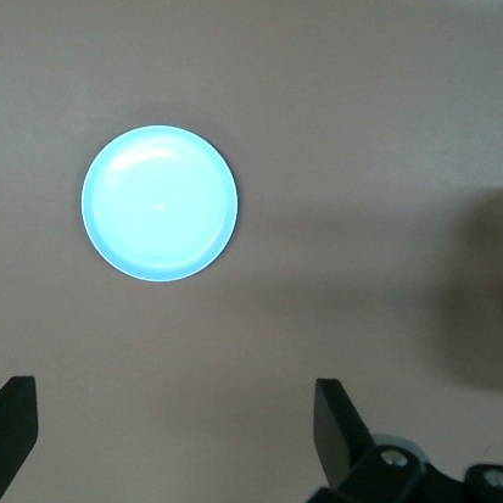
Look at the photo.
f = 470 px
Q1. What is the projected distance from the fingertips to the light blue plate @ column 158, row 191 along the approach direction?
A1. 418 millimetres

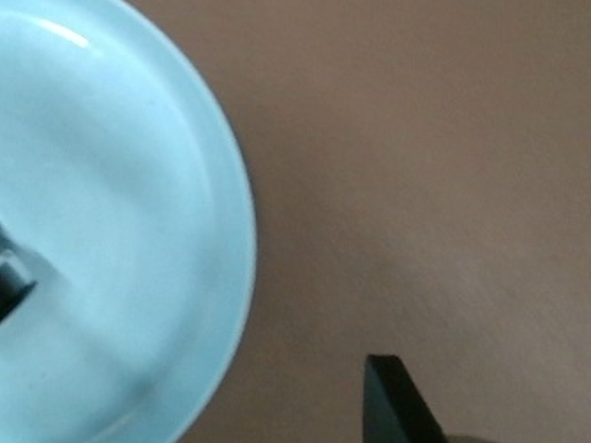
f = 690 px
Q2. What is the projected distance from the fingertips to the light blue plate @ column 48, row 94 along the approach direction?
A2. 62 millimetres

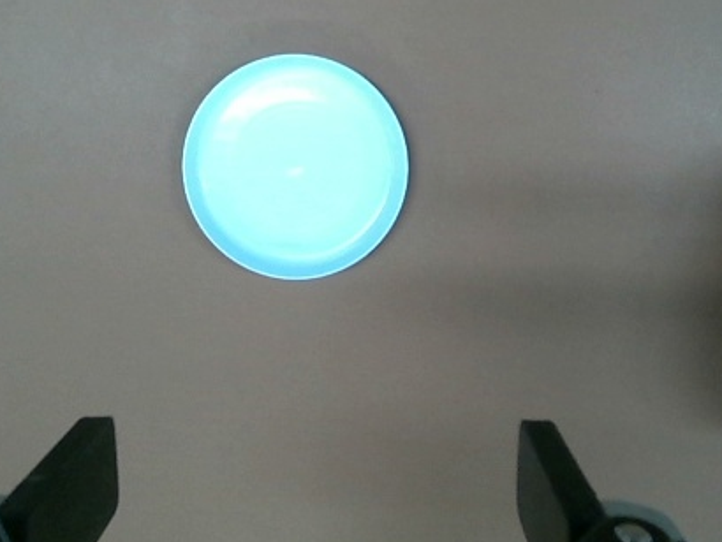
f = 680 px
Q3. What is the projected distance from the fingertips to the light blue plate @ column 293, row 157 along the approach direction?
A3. 418 millimetres

